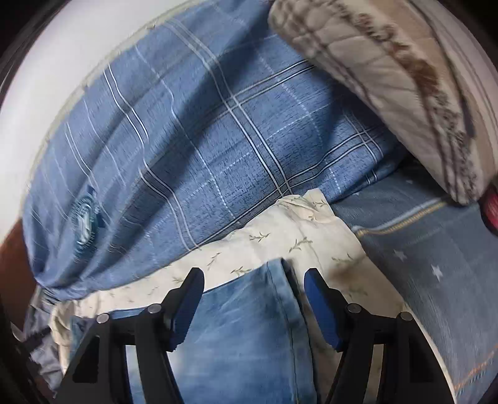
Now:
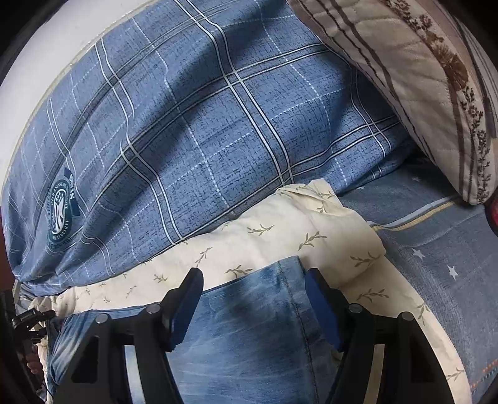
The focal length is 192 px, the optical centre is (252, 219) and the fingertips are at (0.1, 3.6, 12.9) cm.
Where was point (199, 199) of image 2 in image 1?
[210, 212]
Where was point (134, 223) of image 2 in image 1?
[155, 234]
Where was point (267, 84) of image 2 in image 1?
[262, 105]
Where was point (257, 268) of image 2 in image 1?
[254, 268]
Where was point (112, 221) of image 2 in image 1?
[135, 232]
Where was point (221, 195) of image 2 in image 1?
[228, 208]
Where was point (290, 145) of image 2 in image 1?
[284, 162]
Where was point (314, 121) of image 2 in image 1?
[305, 138]
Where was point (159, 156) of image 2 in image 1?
[174, 176]
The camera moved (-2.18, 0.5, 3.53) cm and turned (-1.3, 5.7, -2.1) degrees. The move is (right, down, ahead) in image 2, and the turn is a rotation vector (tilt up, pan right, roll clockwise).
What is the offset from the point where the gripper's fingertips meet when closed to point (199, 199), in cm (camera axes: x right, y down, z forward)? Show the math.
Match in image 1: (210, 212)
Lens distortion: small
Without the rotation = (210, 212) rotated by (1.3, -5.7, 2.1) degrees = (190, 205)
Disparity in x = 190 - 199 = -9 px, too small to triangulate
Estimated depth ≈ 21.6 cm
Right of the camera = (x - centre x) * depth / focal length = (199 - 252) * 21.6 / 192 = -6.0 cm
Down from the camera = (y - centre y) * depth / focal length = (199 - 219) * 21.6 / 192 = -2.2 cm
Offset = (right, down, depth) - fingertips = (-6.0, -2.2, 21.6) - (0.1, 3.6, 12.9) = (-6.1, -5.8, 8.7) cm
If I closed now, would that point be between the fingertips? no
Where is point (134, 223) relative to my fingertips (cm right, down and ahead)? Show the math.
Match in image 1: (155, 234)
Lens distortion: too large to triangulate
Estimated depth ≈ 23.2 cm
Right of the camera ≈ -16.6 cm
Down from the camera ≈ 0.7 cm
Offset = (right, down, depth) - fingertips = (-16.6, 0.7, 23.2) - (0.1, 3.6, 12.9) = (-16.7, -2.9, 10.3) cm
If I closed now, would that point be between the fingertips? no
